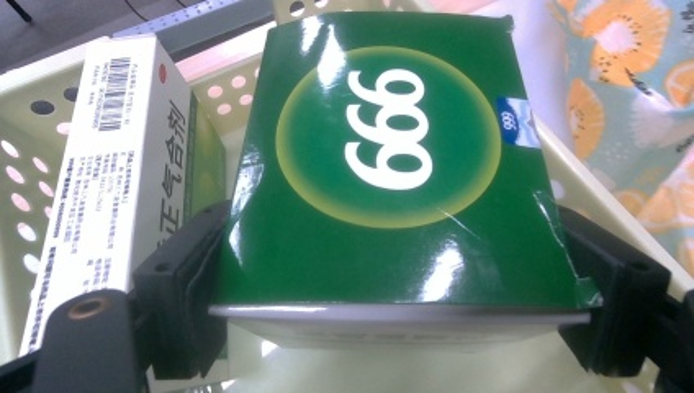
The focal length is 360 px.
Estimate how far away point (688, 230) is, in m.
0.14
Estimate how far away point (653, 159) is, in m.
0.17
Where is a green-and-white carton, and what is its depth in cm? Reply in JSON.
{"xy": [396, 246], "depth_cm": 6.7}
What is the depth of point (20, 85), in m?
0.16
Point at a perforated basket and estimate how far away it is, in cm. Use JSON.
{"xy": [40, 85], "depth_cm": 16.1}
